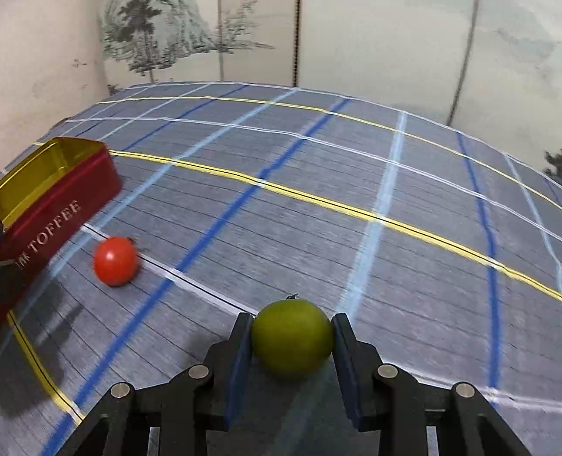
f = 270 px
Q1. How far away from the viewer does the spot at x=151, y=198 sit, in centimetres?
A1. Approximately 21.8 centimetres.

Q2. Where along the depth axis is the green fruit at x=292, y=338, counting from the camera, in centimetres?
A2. Looks like 9.5 centimetres.

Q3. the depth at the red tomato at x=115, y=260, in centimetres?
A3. Its depth is about 13.5 centimetres.

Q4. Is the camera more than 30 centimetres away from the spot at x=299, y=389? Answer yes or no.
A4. No.

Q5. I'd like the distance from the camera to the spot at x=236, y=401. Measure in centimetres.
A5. It's about 7.0 centimetres away.

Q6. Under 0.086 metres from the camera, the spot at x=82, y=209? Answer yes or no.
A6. No.

